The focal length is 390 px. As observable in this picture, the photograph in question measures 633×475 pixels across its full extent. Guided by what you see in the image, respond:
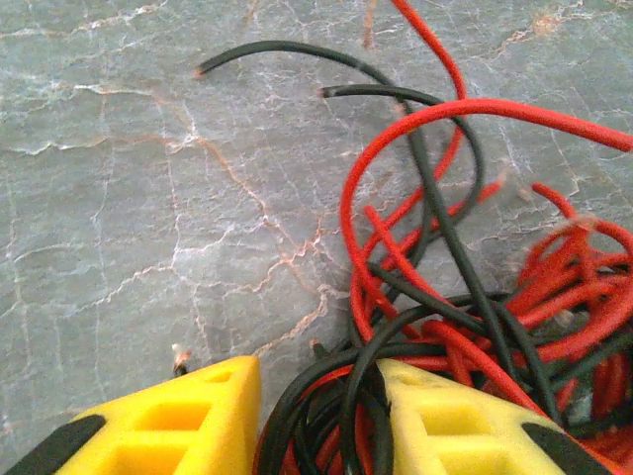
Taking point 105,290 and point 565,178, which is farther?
point 565,178

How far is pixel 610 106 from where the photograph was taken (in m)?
0.158

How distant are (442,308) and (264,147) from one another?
0.245 ft

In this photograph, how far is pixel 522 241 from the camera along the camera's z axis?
0.134m

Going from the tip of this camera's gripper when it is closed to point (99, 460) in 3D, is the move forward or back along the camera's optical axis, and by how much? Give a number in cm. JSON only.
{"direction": "back", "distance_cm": 3.5}

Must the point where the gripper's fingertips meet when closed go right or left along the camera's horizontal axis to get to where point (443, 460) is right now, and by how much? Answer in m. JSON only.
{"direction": "right", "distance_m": 0.018}

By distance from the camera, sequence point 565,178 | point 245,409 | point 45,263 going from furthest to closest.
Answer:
1. point 565,178
2. point 45,263
3. point 245,409

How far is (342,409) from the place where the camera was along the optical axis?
3.49 inches

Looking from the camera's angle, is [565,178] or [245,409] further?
[565,178]

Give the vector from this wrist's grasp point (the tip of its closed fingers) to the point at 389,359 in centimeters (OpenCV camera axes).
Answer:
(1.8, -0.5, 0.1)

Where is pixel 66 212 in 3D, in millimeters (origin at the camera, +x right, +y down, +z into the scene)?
(-72, -8, 114)

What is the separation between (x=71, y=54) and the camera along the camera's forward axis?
0.127m

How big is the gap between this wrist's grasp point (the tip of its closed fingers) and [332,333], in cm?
2.4

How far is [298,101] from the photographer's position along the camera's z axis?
13.6cm

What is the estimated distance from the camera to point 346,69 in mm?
142

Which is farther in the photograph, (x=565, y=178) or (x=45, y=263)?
(x=565, y=178)

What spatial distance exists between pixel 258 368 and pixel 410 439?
0.161ft

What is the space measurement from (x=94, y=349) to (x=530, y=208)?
14.8cm

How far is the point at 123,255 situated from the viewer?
113mm

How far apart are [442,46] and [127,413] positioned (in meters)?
0.160

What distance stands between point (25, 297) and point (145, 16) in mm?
101

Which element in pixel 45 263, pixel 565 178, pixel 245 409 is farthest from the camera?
pixel 565 178

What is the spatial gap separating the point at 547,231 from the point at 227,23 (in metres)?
0.137

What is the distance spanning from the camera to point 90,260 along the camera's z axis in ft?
0.365

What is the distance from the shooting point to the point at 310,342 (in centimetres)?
11.4

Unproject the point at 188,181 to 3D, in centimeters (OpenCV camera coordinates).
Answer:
(-3.9, -1.8, 12.2)

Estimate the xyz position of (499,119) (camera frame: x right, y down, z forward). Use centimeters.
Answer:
(7.2, -4.5, 14.7)
